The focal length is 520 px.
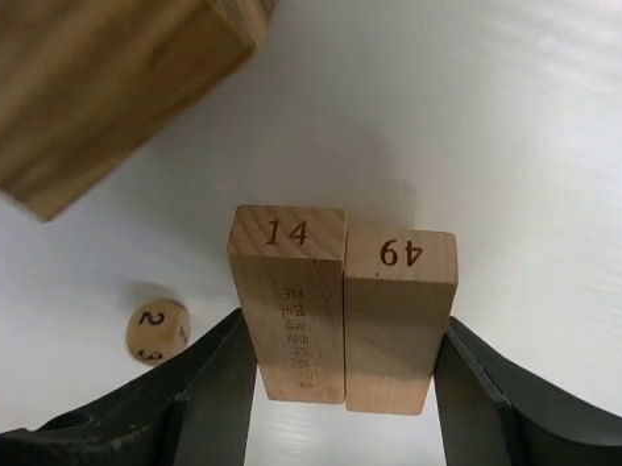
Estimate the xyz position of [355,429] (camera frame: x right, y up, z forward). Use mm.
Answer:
(19, -83, 215)

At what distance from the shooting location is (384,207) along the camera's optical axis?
0.134 m

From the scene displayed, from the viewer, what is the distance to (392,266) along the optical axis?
108 millimetres

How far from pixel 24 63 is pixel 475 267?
0.116 m

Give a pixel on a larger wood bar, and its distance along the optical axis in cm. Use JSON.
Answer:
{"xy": [92, 51], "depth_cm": 8.2}

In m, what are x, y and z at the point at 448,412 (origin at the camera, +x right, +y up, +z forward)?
(0.033, -0.043, 0.119)

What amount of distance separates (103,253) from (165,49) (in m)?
0.090

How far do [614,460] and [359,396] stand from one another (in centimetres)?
10.8

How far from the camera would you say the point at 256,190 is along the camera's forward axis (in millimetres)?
134

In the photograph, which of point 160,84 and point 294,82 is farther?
point 294,82

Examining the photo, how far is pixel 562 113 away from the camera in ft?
0.364

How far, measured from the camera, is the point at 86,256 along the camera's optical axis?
0.156m

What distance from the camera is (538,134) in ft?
0.378

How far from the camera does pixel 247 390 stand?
0.132 metres

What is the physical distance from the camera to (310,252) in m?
0.105

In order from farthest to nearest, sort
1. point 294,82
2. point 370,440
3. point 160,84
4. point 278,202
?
point 370,440 → point 278,202 → point 294,82 → point 160,84

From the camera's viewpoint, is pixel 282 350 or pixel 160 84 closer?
pixel 160 84

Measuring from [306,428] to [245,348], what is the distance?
10.4 centimetres
